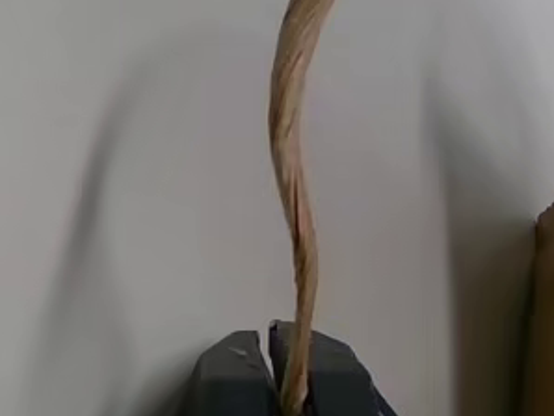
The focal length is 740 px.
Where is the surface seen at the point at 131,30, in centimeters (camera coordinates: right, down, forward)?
(-2.1, -2.5, 10.5)

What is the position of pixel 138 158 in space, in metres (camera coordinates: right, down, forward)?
(-0.019, -0.007, 0.100)

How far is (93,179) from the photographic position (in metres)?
0.092

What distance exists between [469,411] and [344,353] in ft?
0.295

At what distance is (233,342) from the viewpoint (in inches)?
3.51

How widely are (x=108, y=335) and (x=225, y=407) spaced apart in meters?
0.022

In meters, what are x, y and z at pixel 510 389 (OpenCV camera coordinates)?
(0.057, 0.044, 0.182)

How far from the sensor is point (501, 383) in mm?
179

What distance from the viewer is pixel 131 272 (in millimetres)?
94

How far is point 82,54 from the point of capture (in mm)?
96

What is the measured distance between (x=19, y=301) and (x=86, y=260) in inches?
0.45

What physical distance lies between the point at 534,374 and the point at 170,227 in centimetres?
11.3

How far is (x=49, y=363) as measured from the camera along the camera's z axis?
0.080 meters

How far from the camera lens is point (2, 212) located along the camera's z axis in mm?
80

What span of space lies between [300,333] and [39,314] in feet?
0.097

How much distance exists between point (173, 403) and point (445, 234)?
110 mm

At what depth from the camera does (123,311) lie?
9.1cm

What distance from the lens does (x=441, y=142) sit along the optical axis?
0.199 m
